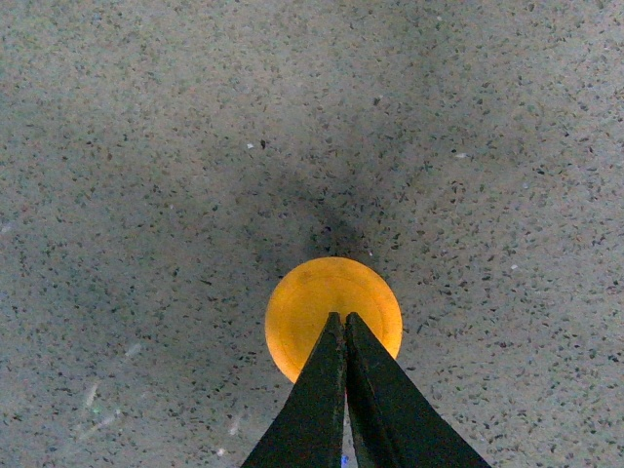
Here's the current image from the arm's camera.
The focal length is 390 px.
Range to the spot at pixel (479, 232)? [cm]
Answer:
16.1cm or so.
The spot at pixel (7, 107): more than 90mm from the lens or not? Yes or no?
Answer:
Yes
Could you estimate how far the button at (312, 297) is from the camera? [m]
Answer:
0.101m from the camera.
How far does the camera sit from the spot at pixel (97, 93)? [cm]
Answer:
Roughly 18.5cm.
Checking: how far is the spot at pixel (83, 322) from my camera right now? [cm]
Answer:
It's about 17.6cm away.
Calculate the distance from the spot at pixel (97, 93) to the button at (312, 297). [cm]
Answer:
Best guess: 15.8cm.
